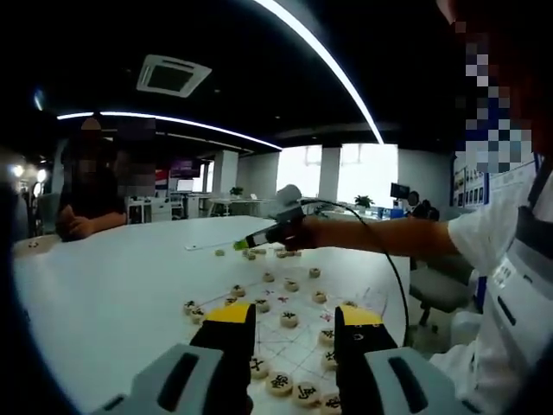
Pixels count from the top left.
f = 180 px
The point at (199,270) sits 0.383 m from the camera.
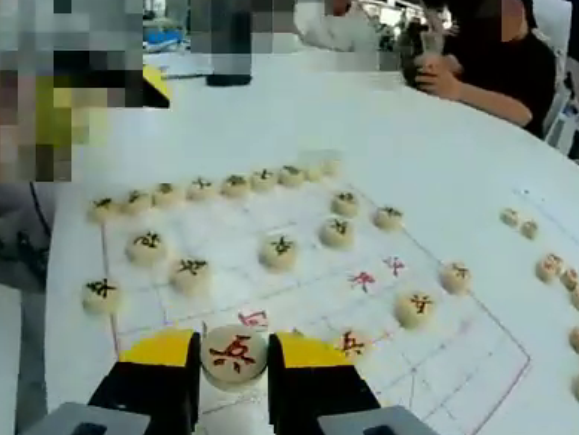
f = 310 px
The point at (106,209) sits 0.225 m from the camera.
